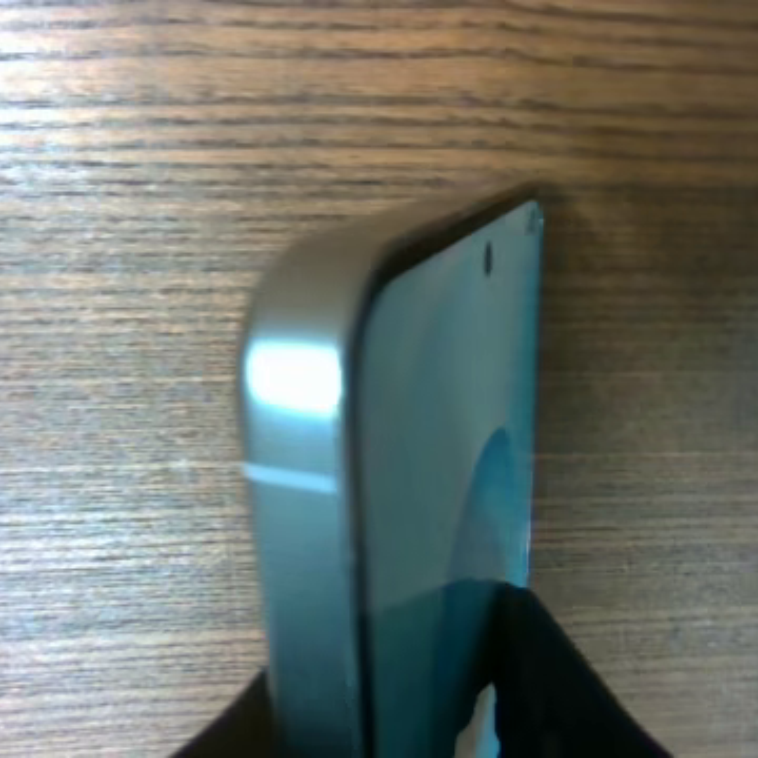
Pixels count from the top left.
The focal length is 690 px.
[request] What is the two-direction offset between the gripper axis and the phone seen at column 388, row 346? Reply in plain English.
[reply] Roughly 2 millimeters to the left and 53 millimeters up.
